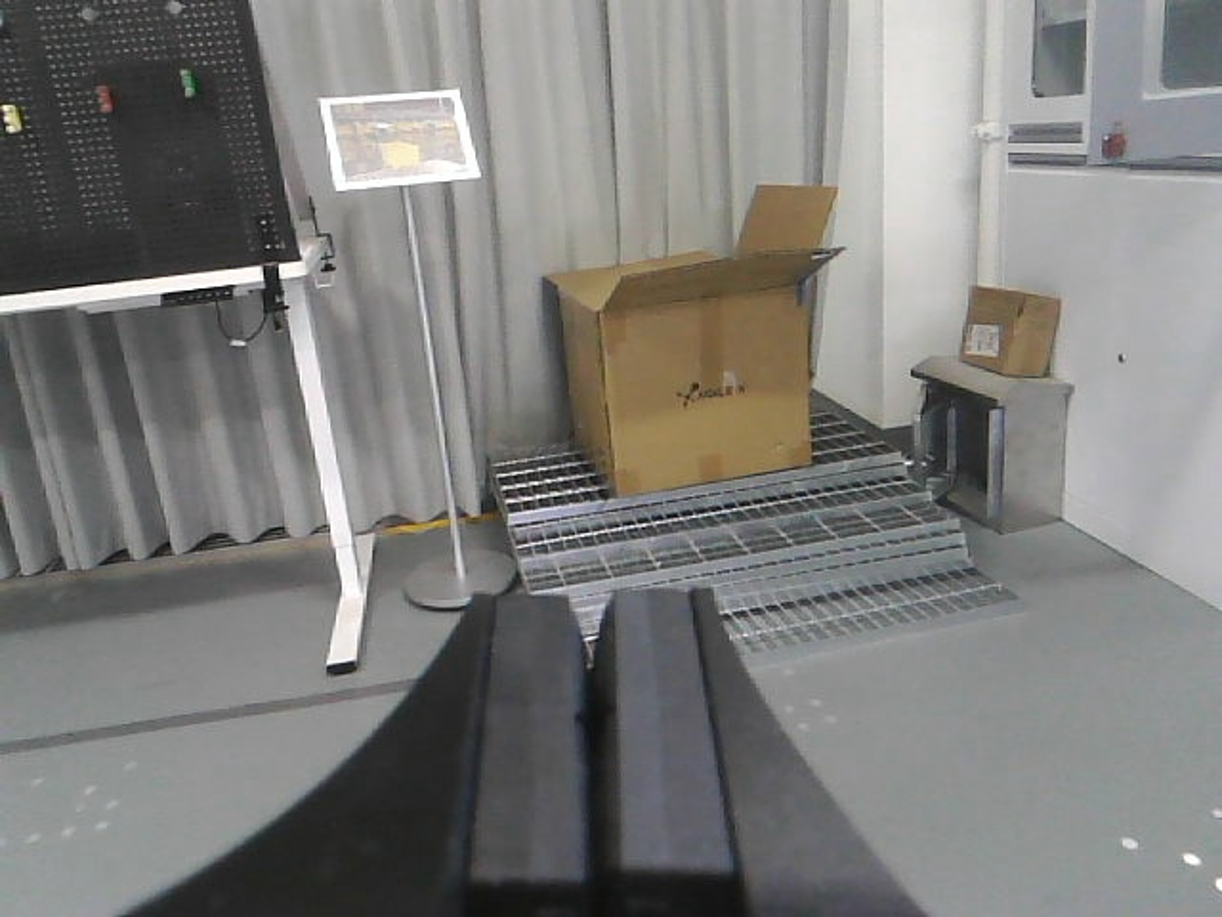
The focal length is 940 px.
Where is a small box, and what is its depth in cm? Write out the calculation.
Location: (1012, 323)
Endpoints: (964, 323), (1052, 340)
Span in pixels = √((1052 − 964)² + (340 − 323)²) = 90 px
Actual span ≈ 21.6 cm
Distance = focal length × actual span / span in pixels = 940 × 21.6 / 90 = 225.6 cm
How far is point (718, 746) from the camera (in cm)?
8.6
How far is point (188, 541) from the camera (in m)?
2.545
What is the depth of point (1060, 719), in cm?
162.7
